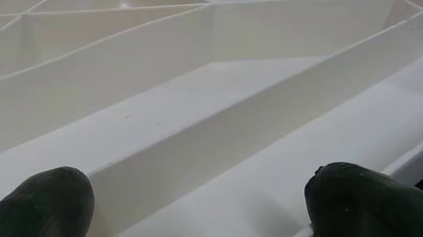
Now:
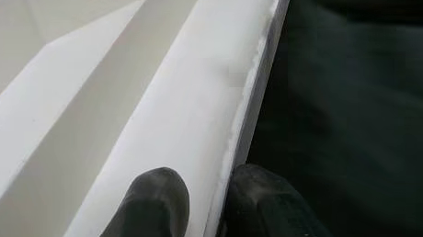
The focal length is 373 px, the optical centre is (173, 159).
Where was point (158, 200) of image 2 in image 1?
on the gripper
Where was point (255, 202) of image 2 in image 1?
on the gripper
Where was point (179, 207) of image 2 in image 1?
on the gripper
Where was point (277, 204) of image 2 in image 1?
on the gripper
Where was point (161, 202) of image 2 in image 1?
on the gripper
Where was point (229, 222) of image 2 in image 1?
on the gripper
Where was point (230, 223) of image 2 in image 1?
on the gripper
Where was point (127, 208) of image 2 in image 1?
on the gripper
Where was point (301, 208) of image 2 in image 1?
on the gripper
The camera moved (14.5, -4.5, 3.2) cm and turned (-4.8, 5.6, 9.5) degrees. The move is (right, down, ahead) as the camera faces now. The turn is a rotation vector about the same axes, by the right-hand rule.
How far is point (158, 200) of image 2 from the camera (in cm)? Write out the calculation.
Match in image 1: it moves with the camera, so can't triangulate
Depth ≈ 7.3 cm
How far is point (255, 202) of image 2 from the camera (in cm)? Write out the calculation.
Match in image 1: it moves with the camera, so can't triangulate
Depth ≈ 7.5 cm
